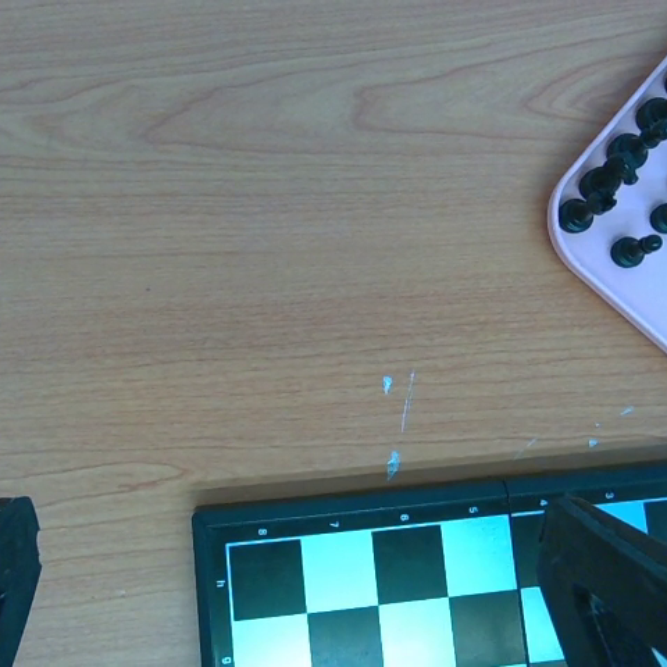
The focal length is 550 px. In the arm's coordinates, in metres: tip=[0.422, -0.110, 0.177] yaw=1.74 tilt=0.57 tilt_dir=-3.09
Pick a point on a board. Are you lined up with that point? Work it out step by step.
Board: pixel (418, 577)
Going straight down, the gripper lands at: (264, 456)
Gap right in the image ~ 0.068 m
Gap up in the image ~ -0.052 m
Image right, in the arm's axes = (cos(yaw), sin(yaw)) = (cos(1.74), sin(1.74)) = (-0.168, 0.986)
Image up, in the arm's axes = (-sin(yaw), cos(yaw)) = (-0.986, -0.168)
Move = gap right * image right + gap up * image up = 0.068 * (-0.168, 0.986) + (-0.052) * (-0.986, -0.168) = (0.040, 0.076) m
Target = tip + move = (0.422, -0.110) + (0.040, 0.076) = (0.462, -0.034) m
Distance to move = sqrt(0.040**2 + 0.076**2) = 0.086 m
Lined up (within 0.02 m)? 0.086 >= 0.02, so no
